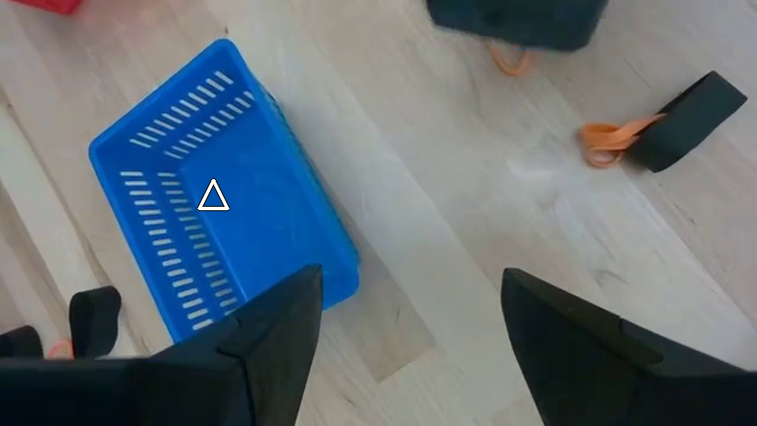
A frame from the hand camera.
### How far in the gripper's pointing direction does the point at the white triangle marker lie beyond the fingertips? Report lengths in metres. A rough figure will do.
0.16m

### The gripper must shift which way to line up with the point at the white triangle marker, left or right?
Left

